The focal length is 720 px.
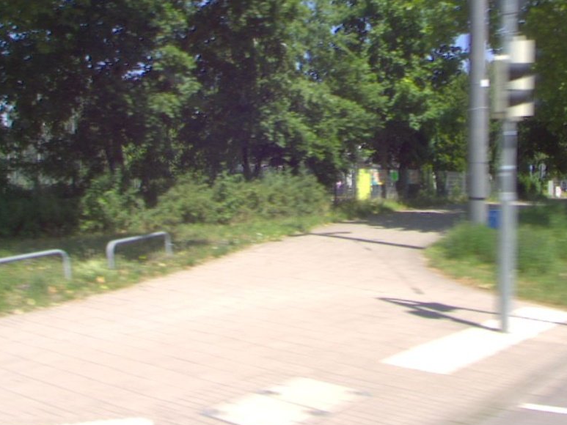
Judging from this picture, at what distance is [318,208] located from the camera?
21.5 meters

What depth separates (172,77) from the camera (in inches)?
795

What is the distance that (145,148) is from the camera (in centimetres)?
1903

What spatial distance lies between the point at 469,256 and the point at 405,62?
1695cm

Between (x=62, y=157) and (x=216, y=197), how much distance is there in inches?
168

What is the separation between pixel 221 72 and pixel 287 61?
2175 mm

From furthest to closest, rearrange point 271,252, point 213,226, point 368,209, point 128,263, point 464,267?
point 368,209 > point 213,226 > point 271,252 > point 464,267 > point 128,263

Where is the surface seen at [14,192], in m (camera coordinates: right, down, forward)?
(-6.66, -0.47, 17.44)

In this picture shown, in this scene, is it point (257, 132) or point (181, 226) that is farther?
point (257, 132)

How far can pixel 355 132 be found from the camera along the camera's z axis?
2345 centimetres

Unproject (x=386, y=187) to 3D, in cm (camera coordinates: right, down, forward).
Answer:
(429, -99, 3045)

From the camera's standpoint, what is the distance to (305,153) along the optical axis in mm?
22950

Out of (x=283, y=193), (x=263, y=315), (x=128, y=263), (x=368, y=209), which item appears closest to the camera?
(x=263, y=315)

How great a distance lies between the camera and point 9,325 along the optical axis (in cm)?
725

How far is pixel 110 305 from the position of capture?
849 centimetres

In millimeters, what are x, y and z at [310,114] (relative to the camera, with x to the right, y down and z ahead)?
(915, -3284, 25200)

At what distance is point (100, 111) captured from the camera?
1940 cm

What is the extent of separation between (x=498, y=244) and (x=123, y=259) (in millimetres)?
6144

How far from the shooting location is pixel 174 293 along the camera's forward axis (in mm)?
9411

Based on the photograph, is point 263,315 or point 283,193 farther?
point 283,193

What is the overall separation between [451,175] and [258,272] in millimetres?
31564

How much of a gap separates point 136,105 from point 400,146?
19061 mm

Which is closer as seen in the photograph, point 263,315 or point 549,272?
point 263,315
